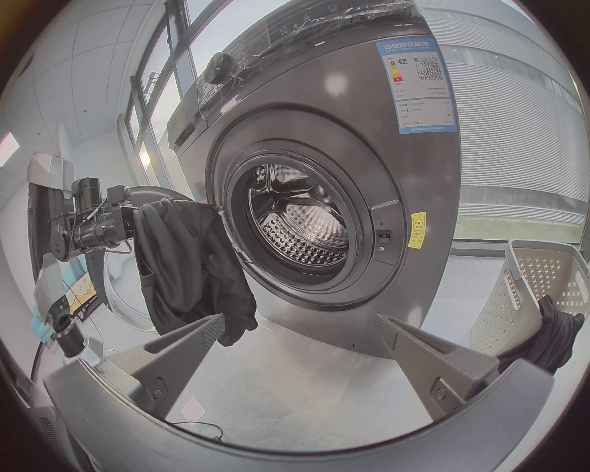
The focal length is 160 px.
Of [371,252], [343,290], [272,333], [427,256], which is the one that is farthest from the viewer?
[272,333]

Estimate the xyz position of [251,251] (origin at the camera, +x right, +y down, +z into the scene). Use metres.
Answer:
(-0.122, 0.044, 0.429)

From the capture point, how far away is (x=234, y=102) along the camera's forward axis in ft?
0.66

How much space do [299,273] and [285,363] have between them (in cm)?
36.6

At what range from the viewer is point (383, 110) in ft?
0.43

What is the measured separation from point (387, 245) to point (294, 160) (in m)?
0.19

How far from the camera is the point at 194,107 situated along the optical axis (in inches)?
9.33

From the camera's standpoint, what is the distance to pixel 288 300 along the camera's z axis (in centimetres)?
45.2

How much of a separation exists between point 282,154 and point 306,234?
0.41 meters

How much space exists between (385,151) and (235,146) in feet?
0.82

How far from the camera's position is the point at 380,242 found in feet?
0.74

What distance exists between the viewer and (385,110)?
0.13 meters

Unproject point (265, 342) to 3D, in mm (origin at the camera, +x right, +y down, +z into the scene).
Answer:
(-126, 443, 576)

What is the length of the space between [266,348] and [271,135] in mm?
696

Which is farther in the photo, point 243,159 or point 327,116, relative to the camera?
point 243,159

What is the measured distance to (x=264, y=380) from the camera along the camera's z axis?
43.3 centimetres

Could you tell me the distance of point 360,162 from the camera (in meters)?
0.18

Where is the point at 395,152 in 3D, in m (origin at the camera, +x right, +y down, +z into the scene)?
(0.114, -0.094, 0.150)

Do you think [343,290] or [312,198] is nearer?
[343,290]

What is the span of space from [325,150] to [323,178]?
39mm

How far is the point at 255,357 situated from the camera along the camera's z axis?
1.710 feet

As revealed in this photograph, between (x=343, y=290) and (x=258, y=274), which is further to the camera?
(x=258, y=274)

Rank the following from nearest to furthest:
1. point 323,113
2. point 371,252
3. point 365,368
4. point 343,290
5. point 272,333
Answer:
1. point 323,113
2. point 371,252
3. point 343,290
4. point 365,368
5. point 272,333
